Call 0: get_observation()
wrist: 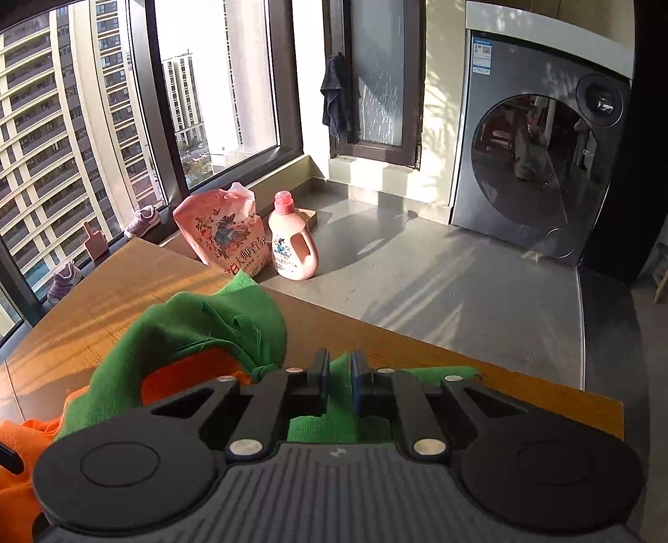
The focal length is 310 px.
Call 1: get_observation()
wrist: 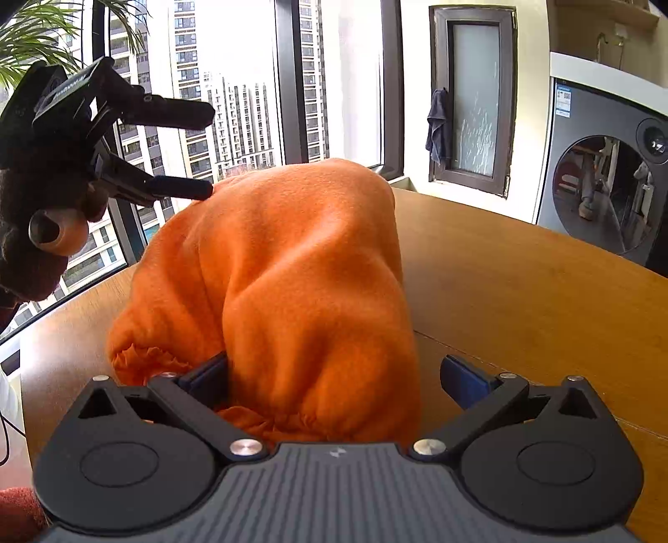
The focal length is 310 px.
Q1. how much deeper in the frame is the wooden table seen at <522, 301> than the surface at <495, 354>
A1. approximately 0.04 m

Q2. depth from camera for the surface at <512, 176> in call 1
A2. approximately 1.25 m

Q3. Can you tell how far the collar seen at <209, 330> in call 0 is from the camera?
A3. approximately 0.20 m

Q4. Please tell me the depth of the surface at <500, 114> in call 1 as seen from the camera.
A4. approximately 1.15 m

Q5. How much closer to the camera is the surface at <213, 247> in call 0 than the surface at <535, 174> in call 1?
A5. 0.25 m

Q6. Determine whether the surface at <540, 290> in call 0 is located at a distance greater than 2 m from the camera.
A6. no

